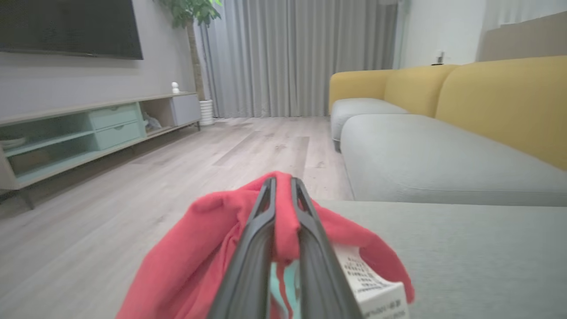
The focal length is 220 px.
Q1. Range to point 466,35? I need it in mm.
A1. 1542

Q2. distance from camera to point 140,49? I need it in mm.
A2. 2146

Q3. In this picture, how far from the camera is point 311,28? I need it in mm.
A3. 3146

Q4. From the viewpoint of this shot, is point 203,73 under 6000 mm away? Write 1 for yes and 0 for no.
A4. 1

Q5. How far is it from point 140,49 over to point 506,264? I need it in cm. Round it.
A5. 290

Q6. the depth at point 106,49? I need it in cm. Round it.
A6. 178

